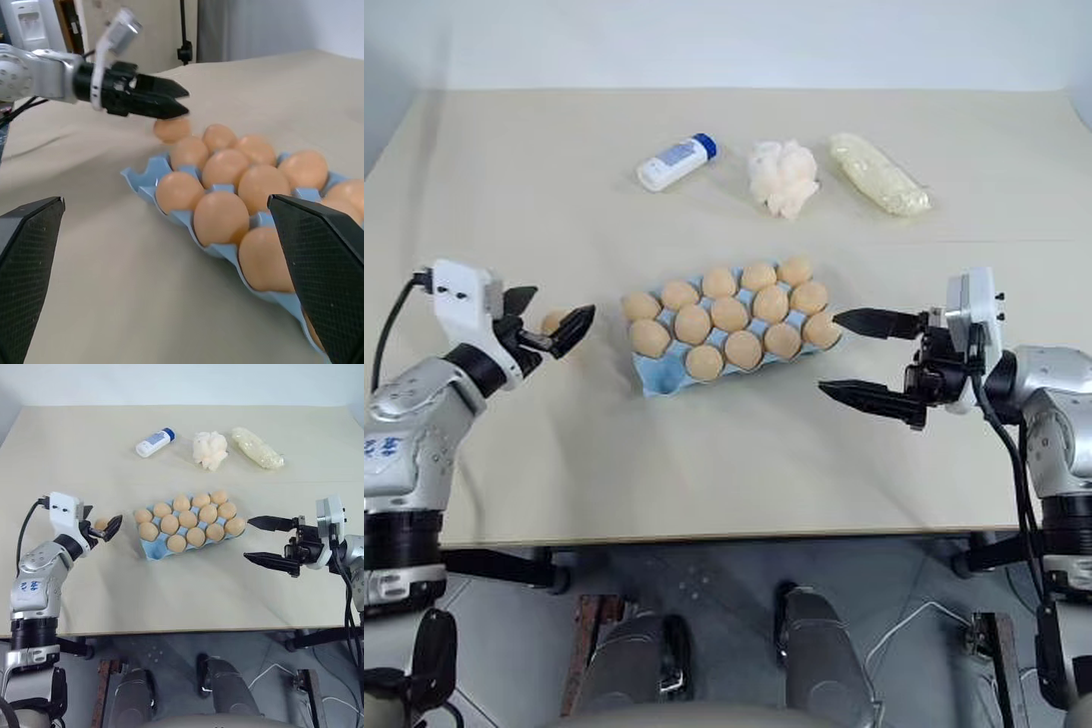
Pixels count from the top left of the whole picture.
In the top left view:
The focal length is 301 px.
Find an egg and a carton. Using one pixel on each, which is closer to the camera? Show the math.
Egg: at (173, 129), depth ≈ 37.4 cm
Carton: at (142, 178), depth ≈ 29.7 cm
Depths: 29.7 < 37.4
Closer to the camera: carton
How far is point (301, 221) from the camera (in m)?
0.08
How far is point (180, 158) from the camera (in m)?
0.30
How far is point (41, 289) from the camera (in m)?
0.08
